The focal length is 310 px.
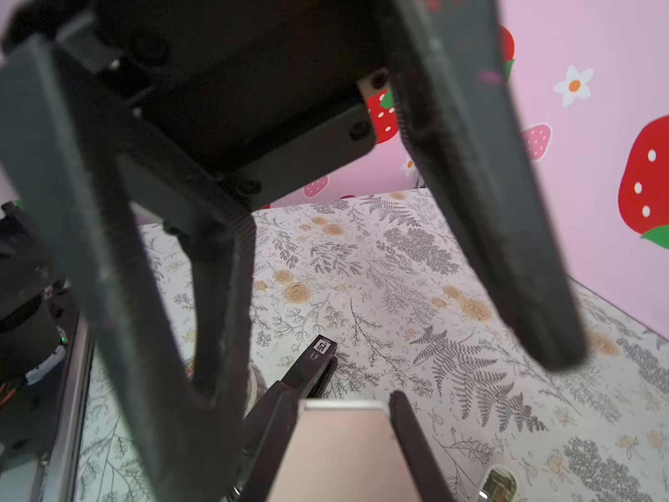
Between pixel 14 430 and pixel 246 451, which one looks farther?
pixel 14 430

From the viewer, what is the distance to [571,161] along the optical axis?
1.807ft

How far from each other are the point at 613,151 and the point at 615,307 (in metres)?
0.252

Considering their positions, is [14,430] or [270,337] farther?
[270,337]

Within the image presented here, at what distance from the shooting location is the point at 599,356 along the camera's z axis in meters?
0.413

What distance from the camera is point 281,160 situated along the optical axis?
0.317ft

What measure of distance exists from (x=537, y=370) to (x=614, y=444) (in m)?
0.089

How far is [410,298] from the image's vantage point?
1.534ft

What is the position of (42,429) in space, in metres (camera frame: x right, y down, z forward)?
(-0.245, 0.140, 0.281)

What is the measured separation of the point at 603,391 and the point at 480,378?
152 mm

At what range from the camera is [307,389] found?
11.67 inches

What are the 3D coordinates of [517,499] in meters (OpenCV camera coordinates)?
(0.160, 0.201, 0.276)

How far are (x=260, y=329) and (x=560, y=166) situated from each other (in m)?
0.600

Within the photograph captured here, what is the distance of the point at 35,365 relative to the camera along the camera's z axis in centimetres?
31.3

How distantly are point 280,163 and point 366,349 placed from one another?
1.073ft

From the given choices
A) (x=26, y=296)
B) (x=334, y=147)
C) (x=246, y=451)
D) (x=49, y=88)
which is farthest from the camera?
(x=26, y=296)

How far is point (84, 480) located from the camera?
26.4cm

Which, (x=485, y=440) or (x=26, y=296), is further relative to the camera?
(x=485, y=440)

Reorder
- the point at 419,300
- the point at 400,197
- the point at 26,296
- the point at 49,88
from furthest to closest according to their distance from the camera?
the point at 400,197
the point at 419,300
the point at 26,296
the point at 49,88

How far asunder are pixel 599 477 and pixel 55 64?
447mm

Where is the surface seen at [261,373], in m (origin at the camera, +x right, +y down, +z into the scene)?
(-0.079, 0.124, 0.351)

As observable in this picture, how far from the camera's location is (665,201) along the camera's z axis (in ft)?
1.475

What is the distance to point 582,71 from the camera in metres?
0.511
